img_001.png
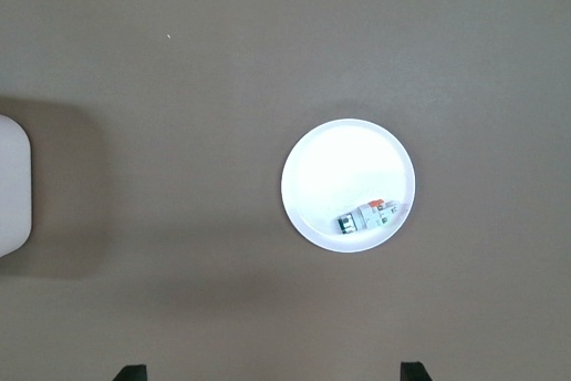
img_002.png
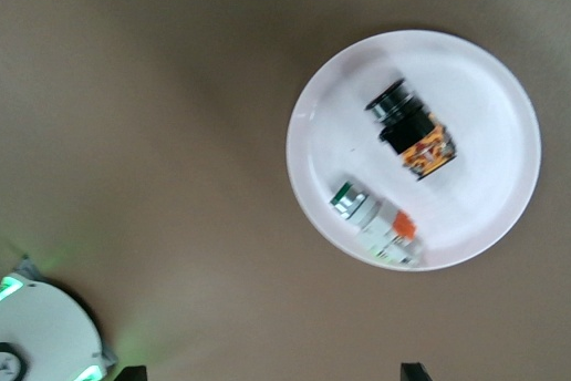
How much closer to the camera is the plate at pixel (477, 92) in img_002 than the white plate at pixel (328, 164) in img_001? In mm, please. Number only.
305
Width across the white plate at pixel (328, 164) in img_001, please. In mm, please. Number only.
185
